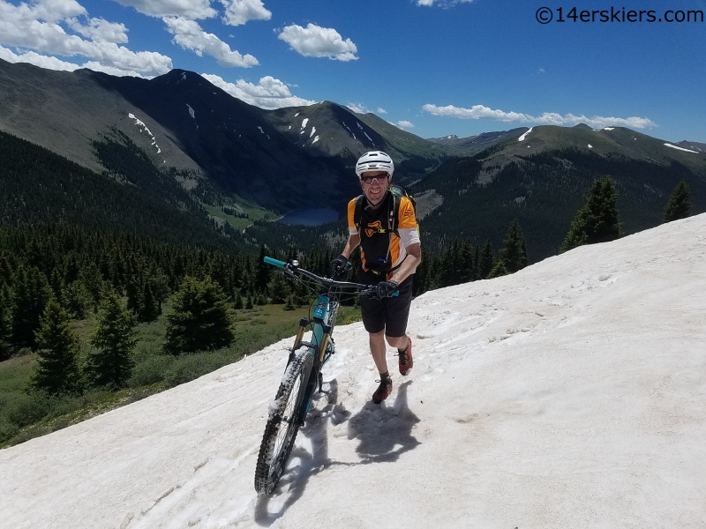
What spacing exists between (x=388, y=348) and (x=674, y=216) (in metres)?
58.1

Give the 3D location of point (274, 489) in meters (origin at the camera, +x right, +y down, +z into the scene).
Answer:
(-1.00, 2.88, 5.08)

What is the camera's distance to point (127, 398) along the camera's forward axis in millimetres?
21047

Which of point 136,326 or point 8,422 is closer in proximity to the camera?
point 8,422

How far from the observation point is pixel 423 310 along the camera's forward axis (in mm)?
14445

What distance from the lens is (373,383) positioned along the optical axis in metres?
7.80

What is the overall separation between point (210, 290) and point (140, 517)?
117 ft

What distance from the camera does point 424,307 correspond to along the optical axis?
15.1m

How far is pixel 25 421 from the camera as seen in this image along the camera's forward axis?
23828mm

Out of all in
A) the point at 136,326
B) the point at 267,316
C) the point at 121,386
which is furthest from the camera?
the point at 267,316

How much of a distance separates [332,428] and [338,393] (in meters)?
1.04

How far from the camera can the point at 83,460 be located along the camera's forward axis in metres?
8.40

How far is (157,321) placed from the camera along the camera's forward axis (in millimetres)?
65438

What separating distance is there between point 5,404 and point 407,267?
35719 mm

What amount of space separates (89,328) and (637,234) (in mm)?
70412

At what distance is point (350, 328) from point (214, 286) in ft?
99.8

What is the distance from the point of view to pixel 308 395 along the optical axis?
5.75m

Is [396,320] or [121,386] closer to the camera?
[396,320]

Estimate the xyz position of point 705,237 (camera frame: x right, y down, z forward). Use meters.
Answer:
(12.33, -0.94, 13.92)

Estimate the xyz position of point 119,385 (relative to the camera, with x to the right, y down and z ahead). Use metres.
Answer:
(-18.86, 9.80, 32.16)

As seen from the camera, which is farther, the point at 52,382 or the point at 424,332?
the point at 52,382

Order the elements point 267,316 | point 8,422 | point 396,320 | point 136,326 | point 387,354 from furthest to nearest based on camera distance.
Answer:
point 267,316
point 136,326
point 8,422
point 387,354
point 396,320

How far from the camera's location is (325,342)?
6.21 meters
